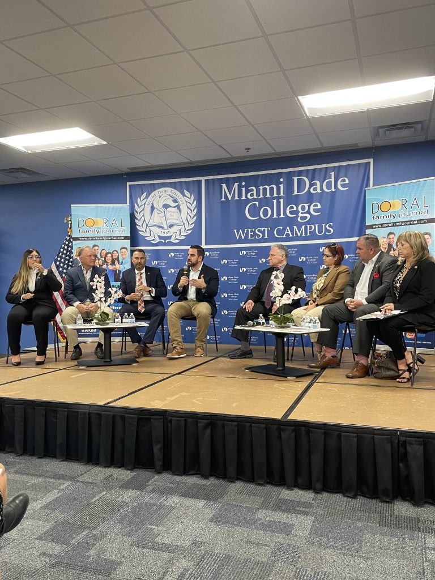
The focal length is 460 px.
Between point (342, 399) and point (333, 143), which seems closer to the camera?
point (342, 399)

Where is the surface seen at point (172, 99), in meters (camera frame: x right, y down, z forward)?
(-0.44, -1.85, 4.43)

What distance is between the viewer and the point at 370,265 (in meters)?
4.23

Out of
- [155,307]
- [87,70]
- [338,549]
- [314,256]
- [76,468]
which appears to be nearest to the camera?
[338,549]

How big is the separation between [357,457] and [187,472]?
917 mm

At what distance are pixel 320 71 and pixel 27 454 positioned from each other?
375cm

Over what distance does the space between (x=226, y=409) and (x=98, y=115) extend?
3.57 metres

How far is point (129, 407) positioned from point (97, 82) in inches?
115

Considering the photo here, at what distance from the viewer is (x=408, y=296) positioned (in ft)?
11.5

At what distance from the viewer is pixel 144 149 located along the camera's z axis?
19.5 feet

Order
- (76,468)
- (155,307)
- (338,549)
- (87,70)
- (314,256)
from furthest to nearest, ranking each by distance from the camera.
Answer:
(314,256)
(155,307)
(87,70)
(76,468)
(338,549)

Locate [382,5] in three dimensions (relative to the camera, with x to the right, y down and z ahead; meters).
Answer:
(1.08, -1.86, 2.99)

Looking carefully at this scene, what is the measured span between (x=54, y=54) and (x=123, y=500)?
10.7ft

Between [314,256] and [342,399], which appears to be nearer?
[342,399]

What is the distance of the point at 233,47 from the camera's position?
350cm

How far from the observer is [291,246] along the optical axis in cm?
635

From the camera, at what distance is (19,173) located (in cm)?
700

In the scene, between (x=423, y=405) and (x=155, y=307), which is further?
(x=155, y=307)

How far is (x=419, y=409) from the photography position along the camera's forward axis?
2592mm

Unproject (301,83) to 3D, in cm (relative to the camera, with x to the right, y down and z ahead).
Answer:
(76, -187, 413)

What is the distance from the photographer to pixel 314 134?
5418mm

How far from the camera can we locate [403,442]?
2.18 m

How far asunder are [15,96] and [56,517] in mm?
3898
